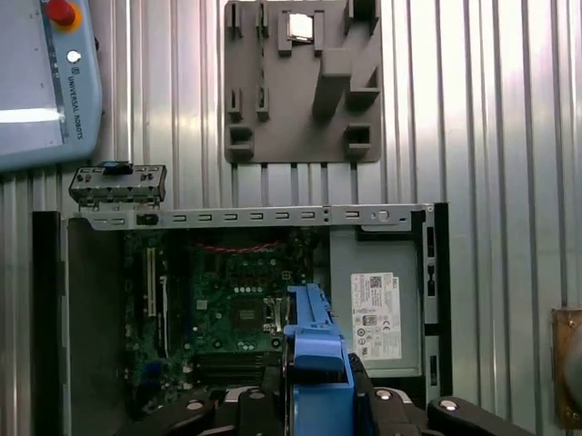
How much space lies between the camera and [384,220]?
30.8 cm

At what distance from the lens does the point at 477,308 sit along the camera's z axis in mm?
476

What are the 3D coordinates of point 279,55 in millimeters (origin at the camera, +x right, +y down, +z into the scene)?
(-15, -219, 471)

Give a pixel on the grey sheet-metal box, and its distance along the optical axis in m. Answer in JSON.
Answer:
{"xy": [376, 309], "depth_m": 0.320}

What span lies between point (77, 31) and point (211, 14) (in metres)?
0.168

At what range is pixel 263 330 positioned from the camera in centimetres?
45.9

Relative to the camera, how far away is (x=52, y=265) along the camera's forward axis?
1.011ft

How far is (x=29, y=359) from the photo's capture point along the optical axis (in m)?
0.479

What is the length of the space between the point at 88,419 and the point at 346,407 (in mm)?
348

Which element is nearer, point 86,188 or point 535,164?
point 86,188

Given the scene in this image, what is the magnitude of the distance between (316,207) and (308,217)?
11 millimetres

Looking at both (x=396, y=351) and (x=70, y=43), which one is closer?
(x=396, y=351)

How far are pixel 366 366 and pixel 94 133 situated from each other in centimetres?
41.3

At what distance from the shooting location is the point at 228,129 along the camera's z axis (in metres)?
0.434

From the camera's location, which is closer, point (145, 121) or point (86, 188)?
point (86, 188)

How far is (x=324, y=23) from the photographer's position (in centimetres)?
46.8

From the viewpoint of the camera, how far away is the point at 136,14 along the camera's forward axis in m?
0.483

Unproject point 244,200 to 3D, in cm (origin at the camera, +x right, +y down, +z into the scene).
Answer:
(-6.2, -2.9, 47.7)
